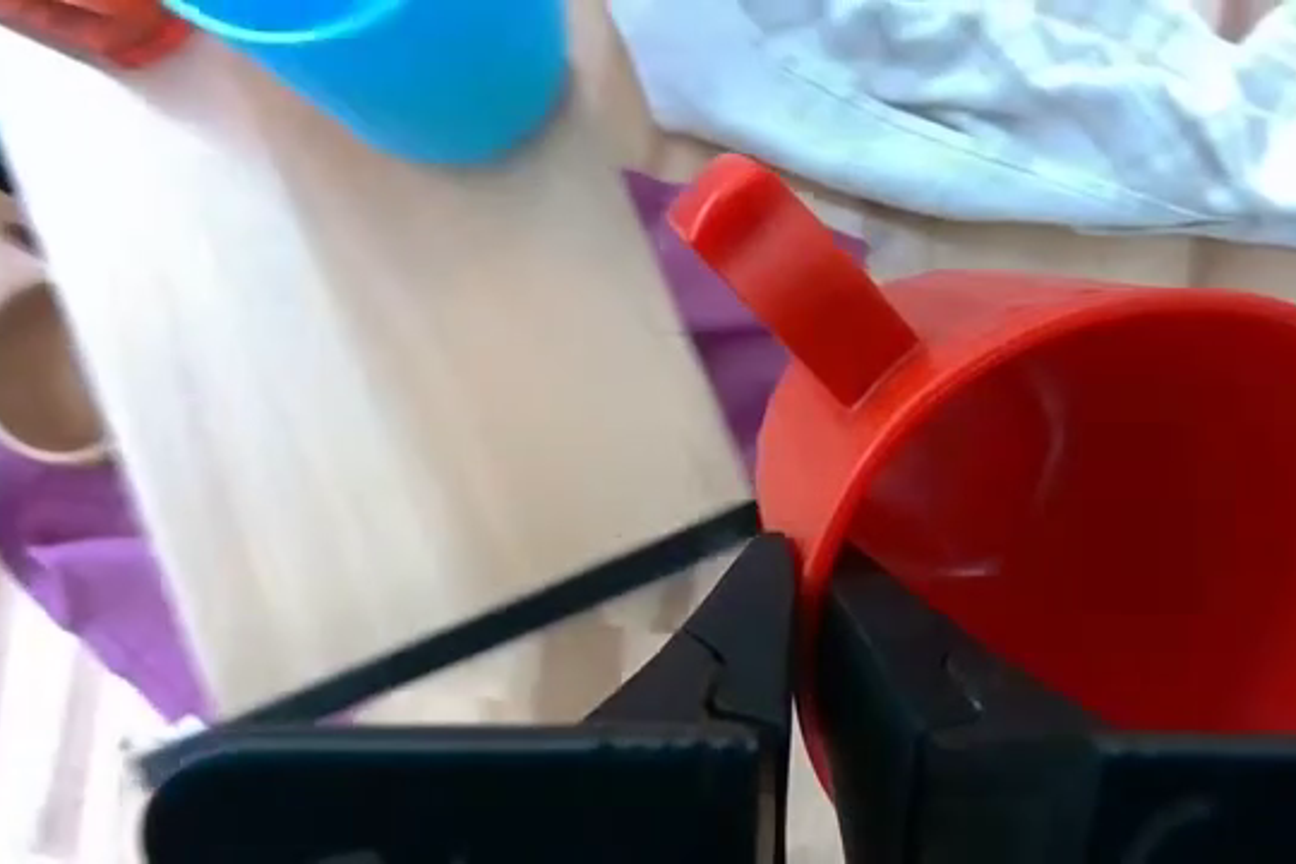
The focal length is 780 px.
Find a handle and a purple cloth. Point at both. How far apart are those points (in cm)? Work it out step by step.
Handle: at (740, 217), depth ~ 8.8 cm
Purple cloth: at (61, 526), depth ~ 40.6 cm
Gap across the image ~ 36.7 cm
Depth gap = 40.6 - 8.8 = 31.8 cm
Total distance = sqrt(gap across the image**2 + depth gap**2) = sqrt(36.7**2 + 31.8**2) = 48.6 cm
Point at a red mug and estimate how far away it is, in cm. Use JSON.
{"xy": [1146, 469], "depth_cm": 14.1}
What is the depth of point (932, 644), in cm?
7.2
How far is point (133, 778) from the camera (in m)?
0.384
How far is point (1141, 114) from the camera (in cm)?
33.8
